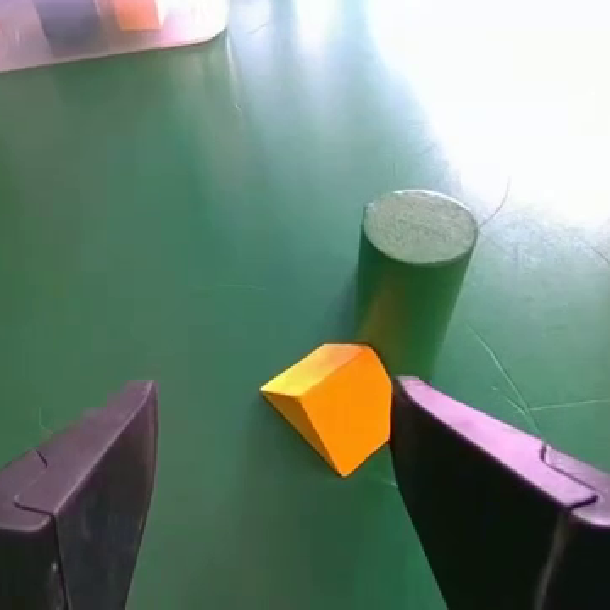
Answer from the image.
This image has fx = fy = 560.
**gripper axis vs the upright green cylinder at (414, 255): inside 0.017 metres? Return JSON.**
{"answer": false}

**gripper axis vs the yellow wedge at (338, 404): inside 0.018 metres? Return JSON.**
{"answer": false}

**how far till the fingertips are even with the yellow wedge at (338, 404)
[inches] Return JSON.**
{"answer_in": 2.0}

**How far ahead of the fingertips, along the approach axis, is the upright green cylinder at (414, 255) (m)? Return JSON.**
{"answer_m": 0.043}

